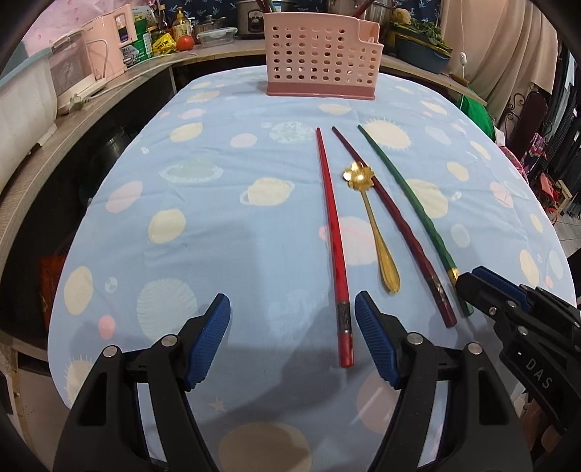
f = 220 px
1. Distance of the point at (x=267, y=286) relative to the point at (x=326, y=170)? Measure in centimetres. Reply in plain English.
Approximately 11.7 centimetres.
2. How far off is the point at (x=267, y=286) from whoever took this picture? Measure in centimetres. Reply in plain English.
The depth is 13.7 centimetres.
3. How far from the camera would you say the point at (x=326, y=170) is? Measure in centimetres. Reply in plain English.
The camera is 19.5 centimetres from the point at (x=326, y=170).
